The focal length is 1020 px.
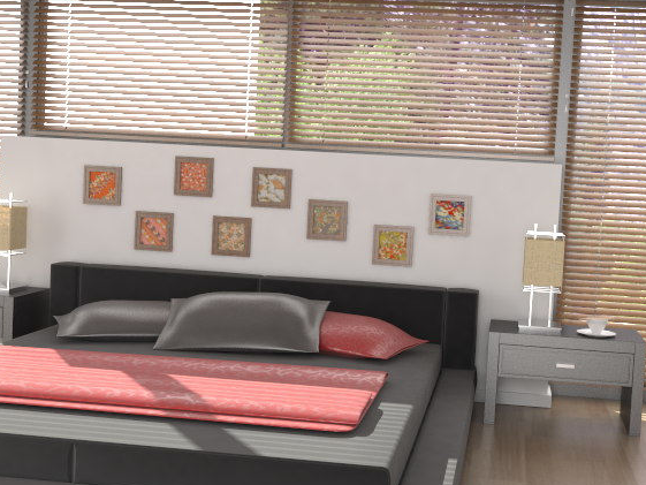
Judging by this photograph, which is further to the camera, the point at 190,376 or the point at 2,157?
the point at 2,157

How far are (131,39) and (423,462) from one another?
3190mm

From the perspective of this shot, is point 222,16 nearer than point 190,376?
No

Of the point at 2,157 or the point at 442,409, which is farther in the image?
the point at 2,157

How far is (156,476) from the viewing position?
2.95m

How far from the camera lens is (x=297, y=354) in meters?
4.46

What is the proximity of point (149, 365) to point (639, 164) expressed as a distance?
270cm

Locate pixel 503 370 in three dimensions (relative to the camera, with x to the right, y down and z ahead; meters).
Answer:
(0.82, 0.58, 4.60)

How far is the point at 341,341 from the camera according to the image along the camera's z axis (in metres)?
4.42

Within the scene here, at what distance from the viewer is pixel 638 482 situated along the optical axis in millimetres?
3824

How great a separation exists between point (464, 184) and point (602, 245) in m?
0.81

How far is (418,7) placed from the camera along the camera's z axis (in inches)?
210

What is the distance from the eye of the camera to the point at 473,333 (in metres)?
4.87

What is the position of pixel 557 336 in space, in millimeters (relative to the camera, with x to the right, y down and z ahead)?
(1055, 425, 4540)

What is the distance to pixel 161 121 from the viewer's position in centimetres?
556

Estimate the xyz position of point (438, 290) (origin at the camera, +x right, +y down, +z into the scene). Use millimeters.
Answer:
(554, 232, 4885)

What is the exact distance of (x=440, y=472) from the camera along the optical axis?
321cm

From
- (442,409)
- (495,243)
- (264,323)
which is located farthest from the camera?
(495,243)

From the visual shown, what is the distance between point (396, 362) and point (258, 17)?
2113 mm

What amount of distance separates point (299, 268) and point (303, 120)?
0.81 meters

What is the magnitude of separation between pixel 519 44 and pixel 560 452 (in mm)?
2171

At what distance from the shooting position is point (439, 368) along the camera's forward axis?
4707 mm

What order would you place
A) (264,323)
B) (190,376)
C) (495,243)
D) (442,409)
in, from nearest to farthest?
(190,376)
(442,409)
(264,323)
(495,243)
